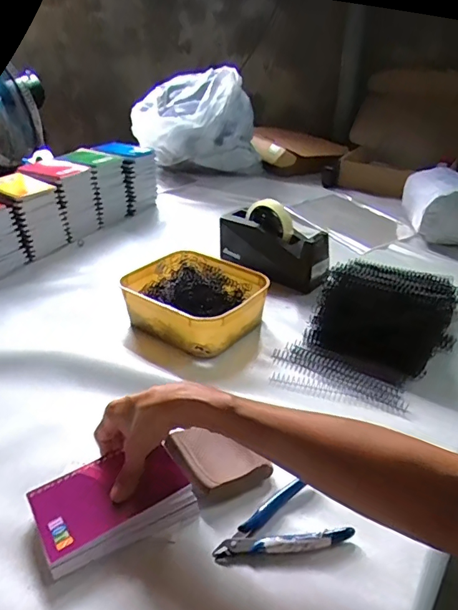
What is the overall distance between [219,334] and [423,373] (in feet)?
0.881

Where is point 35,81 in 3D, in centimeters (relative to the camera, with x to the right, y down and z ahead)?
(-82.8, -95.7, 194.8)

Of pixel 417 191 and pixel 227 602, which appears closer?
pixel 227 602

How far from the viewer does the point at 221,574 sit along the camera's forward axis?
0.377 meters

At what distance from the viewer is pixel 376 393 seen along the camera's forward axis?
0.559m

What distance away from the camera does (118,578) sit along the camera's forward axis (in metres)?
0.372

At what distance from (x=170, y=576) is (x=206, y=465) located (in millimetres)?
103

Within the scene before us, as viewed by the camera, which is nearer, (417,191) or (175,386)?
(175,386)

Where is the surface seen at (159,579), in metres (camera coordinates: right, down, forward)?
(-0.057, 0.223, 0.371)

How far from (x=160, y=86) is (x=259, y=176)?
0.428 m

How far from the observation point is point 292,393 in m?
0.561

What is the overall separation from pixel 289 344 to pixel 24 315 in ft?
1.372

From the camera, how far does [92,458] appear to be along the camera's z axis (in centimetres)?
47.4

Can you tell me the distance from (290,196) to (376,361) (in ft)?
2.882

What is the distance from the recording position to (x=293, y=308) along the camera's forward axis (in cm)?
73.5

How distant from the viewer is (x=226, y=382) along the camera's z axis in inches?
22.32

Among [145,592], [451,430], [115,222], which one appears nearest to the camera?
[145,592]

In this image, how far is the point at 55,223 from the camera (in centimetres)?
92.4

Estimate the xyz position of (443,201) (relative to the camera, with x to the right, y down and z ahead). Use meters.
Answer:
(0.430, -0.208, 0.912)

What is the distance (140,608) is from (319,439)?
0.625ft

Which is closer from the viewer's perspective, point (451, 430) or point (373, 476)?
point (373, 476)

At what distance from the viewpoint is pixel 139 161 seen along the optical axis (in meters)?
1.070

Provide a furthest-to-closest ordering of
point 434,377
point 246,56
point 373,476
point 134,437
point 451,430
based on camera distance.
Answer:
point 246,56, point 434,377, point 451,430, point 134,437, point 373,476
